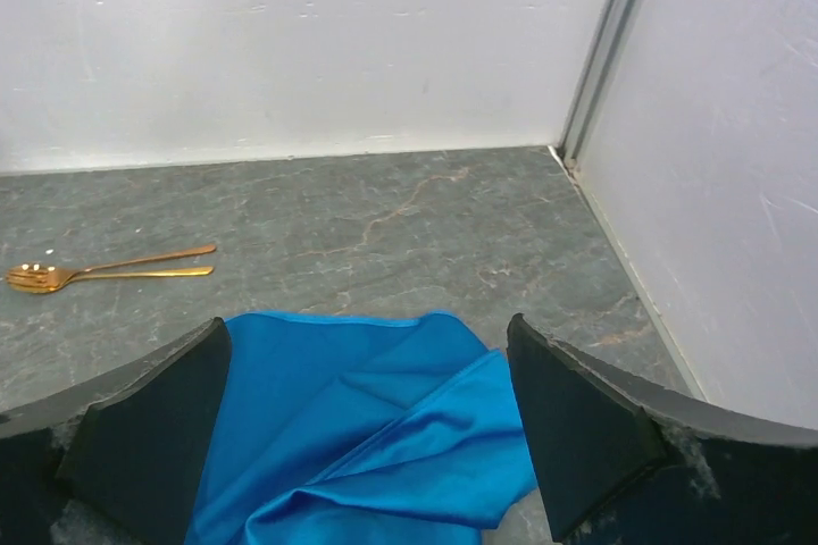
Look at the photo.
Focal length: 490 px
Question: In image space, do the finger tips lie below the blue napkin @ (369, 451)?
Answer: no

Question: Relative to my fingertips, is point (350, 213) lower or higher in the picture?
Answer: higher

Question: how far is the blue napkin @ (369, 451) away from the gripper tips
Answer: 0.265 metres

